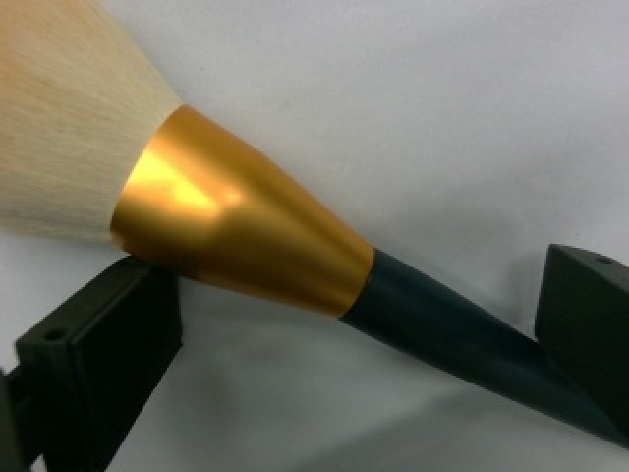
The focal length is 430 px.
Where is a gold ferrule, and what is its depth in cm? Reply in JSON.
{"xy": [215, 217], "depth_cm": 7.3}
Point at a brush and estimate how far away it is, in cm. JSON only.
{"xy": [61, 146], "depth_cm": 7.3}
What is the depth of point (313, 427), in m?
0.103
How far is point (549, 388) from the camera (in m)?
0.090
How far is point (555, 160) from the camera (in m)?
0.099
